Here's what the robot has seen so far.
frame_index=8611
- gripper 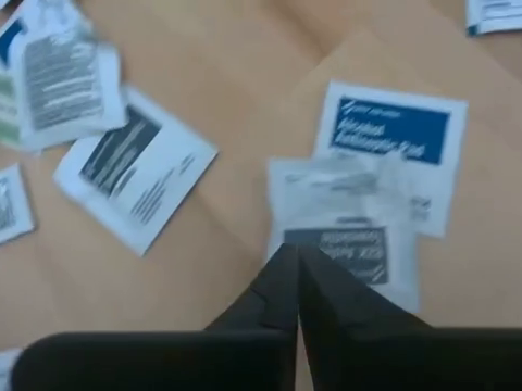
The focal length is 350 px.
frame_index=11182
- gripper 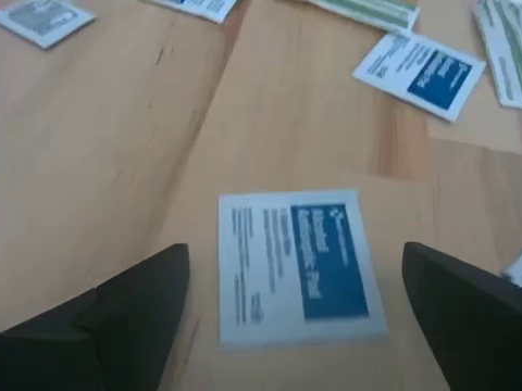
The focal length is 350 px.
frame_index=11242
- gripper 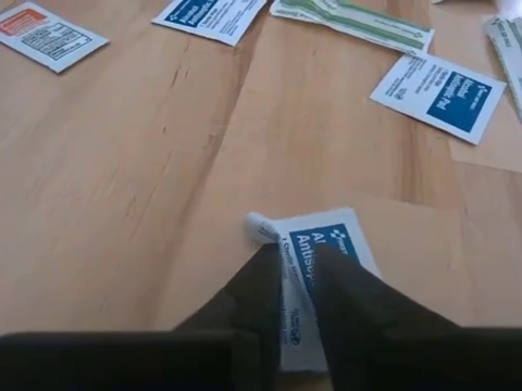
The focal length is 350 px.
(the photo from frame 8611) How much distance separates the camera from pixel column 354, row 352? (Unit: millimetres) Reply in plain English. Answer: It's about 62 mm away.
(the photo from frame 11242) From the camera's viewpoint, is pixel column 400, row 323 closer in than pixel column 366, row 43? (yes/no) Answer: Yes.
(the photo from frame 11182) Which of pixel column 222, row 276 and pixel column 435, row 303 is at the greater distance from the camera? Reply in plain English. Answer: The farther one is pixel column 222, row 276.
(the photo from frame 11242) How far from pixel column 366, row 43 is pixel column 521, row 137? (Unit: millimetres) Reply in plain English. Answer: Best guess: 87 mm.
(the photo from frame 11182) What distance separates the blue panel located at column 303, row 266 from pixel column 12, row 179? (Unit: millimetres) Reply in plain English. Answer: Roughly 106 mm.
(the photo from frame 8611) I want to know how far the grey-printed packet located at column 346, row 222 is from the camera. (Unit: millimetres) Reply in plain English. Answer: About 128 mm from the camera.
